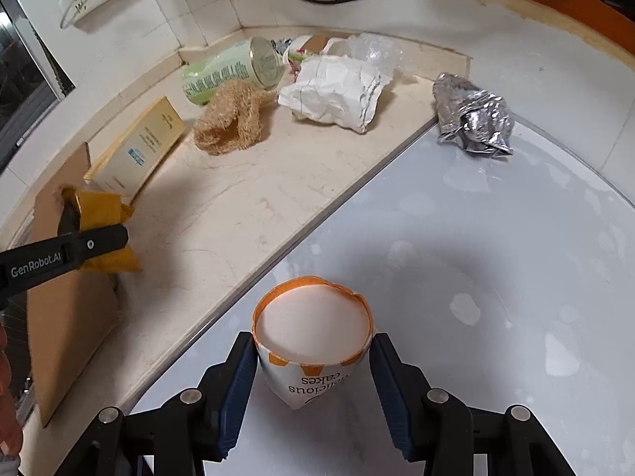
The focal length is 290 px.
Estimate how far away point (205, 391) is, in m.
0.08
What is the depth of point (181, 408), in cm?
7.2
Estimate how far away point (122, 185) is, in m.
0.23
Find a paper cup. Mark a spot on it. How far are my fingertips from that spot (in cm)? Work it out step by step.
Where the fingertips would meet: at (314, 350), depth ≈ 12.9 cm
Paper cup: at (312, 348), depth ≈ 10.7 cm
Ahead = object depth − fingertip depth = 10.7 − 12.9 = -2.2 cm
Right of the fingertips ≈ -0.1 cm
Down from the fingertips ≈ -0.7 cm
Straight-line distance = √(ahead² + right² + down²) = √((-2.2)² + (-0.1)² + (-0.7)²) = 2.3 cm
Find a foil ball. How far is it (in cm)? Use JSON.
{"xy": [472, 117], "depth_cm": 16.7}
